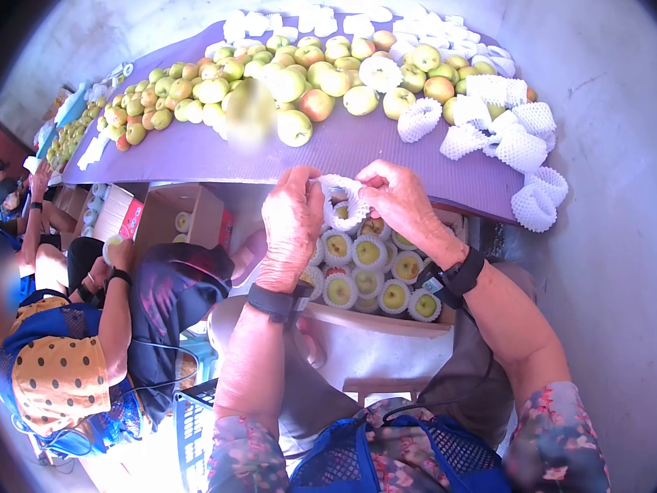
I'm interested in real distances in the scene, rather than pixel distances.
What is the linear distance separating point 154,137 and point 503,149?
2.703 ft

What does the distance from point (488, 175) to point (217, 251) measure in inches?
25.71

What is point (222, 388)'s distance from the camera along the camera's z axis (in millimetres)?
251

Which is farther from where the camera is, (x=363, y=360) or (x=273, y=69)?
(x=363, y=360)

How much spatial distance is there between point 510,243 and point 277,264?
579 millimetres

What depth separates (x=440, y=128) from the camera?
16.06 inches

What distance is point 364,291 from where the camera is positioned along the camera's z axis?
0.599 meters

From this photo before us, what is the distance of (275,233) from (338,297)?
311mm

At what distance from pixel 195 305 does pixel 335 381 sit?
45.8 centimetres

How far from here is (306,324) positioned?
73.2 centimetres

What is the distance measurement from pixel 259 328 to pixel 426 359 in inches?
23.88

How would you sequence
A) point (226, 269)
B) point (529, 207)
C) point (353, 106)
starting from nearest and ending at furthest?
1. point (529, 207)
2. point (353, 106)
3. point (226, 269)

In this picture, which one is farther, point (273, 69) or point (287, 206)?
point (273, 69)

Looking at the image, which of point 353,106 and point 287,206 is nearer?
point 287,206

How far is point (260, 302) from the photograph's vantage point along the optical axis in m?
0.270

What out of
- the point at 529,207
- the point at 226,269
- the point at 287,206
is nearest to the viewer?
the point at 287,206

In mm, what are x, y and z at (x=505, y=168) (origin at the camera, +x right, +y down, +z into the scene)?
(327, -151, 371)

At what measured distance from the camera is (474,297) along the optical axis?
247mm

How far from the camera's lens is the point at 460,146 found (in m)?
0.350

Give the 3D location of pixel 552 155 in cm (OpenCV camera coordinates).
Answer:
(46.0, -19.8, 34.3)

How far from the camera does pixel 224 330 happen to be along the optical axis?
0.314 metres

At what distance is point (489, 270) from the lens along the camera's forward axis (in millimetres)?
243

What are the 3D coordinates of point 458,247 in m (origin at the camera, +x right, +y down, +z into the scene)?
(0.142, 0.001, 0.250)
